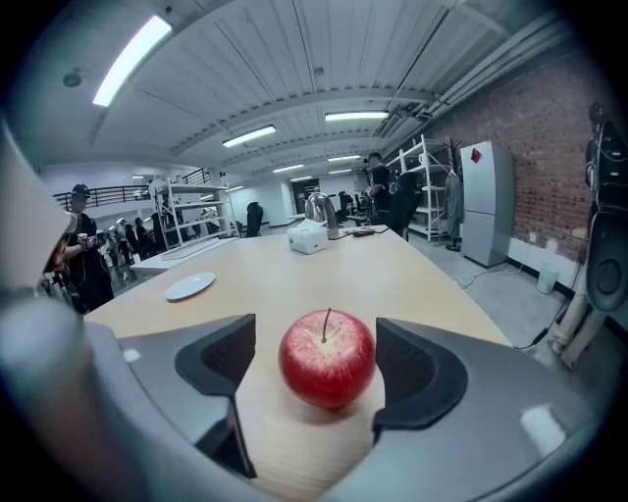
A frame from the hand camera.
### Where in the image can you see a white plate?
<190, 285>

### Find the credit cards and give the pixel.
I don't see the credit cards anywhere in the frame.

